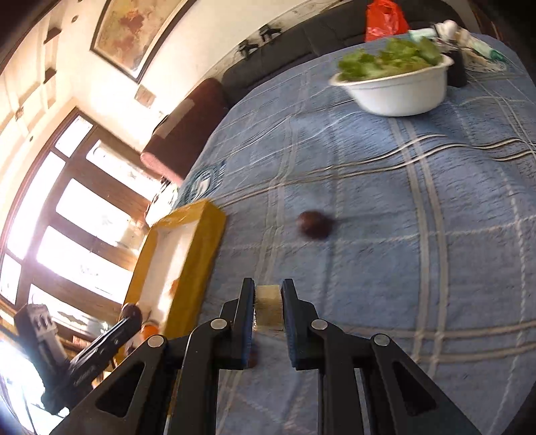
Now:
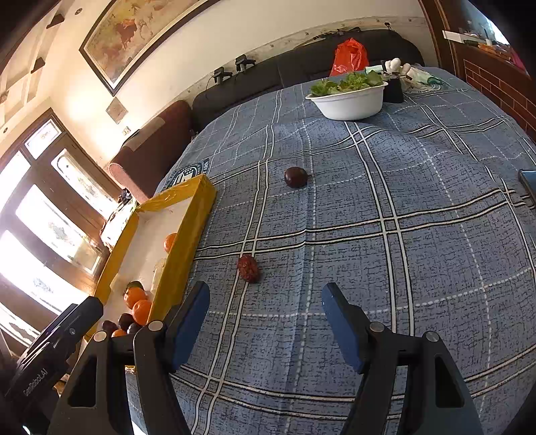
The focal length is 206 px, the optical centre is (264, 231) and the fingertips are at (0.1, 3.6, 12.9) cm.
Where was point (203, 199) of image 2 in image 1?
[208, 232]
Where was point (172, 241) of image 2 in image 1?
[175, 286]
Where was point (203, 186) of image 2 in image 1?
[207, 216]
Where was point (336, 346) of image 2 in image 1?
out of view
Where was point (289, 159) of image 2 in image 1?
[310, 183]
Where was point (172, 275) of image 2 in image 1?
[179, 321]
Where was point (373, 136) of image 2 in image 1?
[436, 154]
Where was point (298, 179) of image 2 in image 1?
[316, 232]
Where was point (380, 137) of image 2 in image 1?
[447, 159]
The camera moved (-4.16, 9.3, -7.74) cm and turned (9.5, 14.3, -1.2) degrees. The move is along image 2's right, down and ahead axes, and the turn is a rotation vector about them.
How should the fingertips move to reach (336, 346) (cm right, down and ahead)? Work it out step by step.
Match in image 1: out of view, so can't triangulate
Estimated depth: about 13.0 cm
Right of the camera: about 5.4 cm
Down from the camera: about 8.6 cm
Offset = (right, down, depth) - fingertips = (5.4, 8.6, 13.0) - (0.1, 3.6, 12.9) = (5.3, 5.0, 0.1) cm
Is that point where the fingertips would close? no
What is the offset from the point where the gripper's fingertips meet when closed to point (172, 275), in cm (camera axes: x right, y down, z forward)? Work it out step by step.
Match in image 1: (179, 321)
Lens distortion: too large to triangulate
Estimated depth: about 22.2 cm
Right of the camera: about -10.9 cm
Down from the camera: about 5.3 cm
Offset = (right, down, depth) - fingertips = (-10.9, 5.3, 22.2) - (0.1, 3.6, 12.9) = (-11.0, 1.7, 9.3) cm
Is that point where the fingertips would close? no
